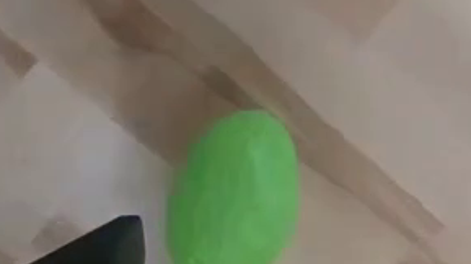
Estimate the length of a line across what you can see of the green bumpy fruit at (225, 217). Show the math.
Actual size ≈ 4.6 cm
Edges: (168, 217), (295, 217)
Size in the image = 295 - 168 = 127 px
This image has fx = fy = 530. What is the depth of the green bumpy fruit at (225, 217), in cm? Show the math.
Distance = focal length × actual size / size in the image = 530 × 4.6 / 127 = 19.2 cm
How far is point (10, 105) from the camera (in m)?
0.212
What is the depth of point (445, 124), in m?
0.237
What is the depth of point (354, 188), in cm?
23.5
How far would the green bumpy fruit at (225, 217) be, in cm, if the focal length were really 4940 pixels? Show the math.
Distance = focal length × actual size / size in the image = 4940 × 4.6 / 127 = 178.9 cm
